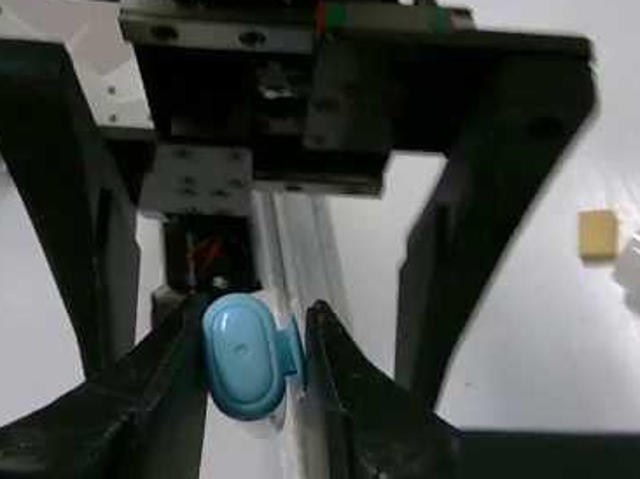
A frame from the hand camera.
Can you estimate how far the spot at pixel (x=579, y=179) is from the spot at pixel (x=493, y=259), in millimeters? 366 mm.
Can you estimate how far the spot at pixel (x=544, y=221) is from the spot at pixel (x=212, y=434), in millimeters? 319 mm.
Can you estimate how far the spot at pixel (x=626, y=402) is from the spot at pixel (x=172, y=415), in millimeters? 405 mm.
Depth-wise, the spot at pixel (x=579, y=179) or the spot at pixel (x=172, y=415): which comes first? The spot at pixel (x=172, y=415).
What's the range from the camera to the spot at pixel (x=544, y=221), in millimeters? 510 mm.
Camera-to-spot at pixel (x=626, y=402) range, in millimeters? 436 mm.
Along the viewing direction, how far away is the spot at pixel (x=104, y=348), in millimeters? 183 mm.
So how far away from us is the spot at pixel (x=493, y=259) in this picture, in millimeters? 176 mm.
